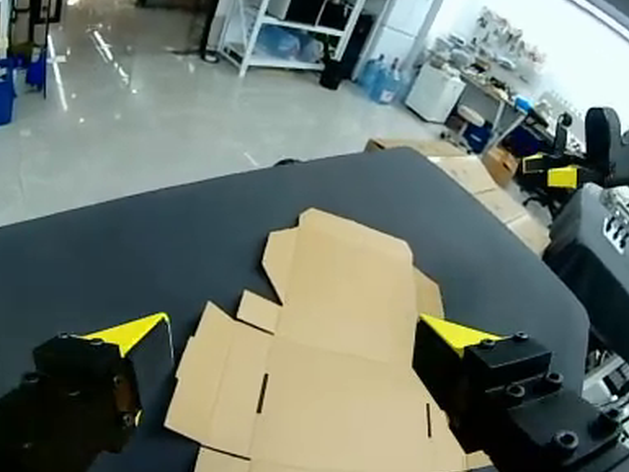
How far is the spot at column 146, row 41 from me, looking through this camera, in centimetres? 271.2 centimetres.
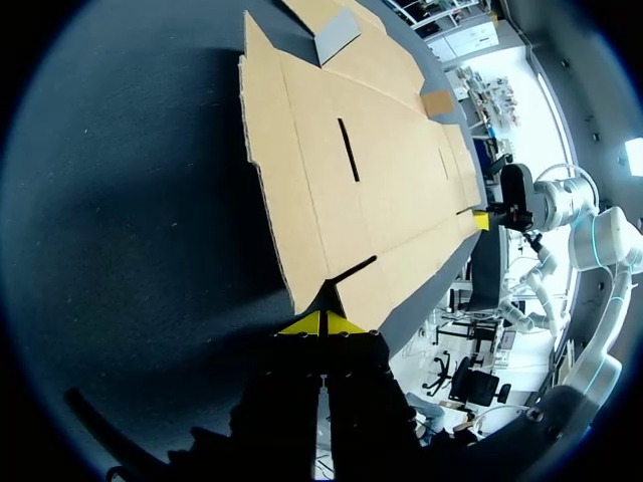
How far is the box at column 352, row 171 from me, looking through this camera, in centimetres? 11.9 centimetres.
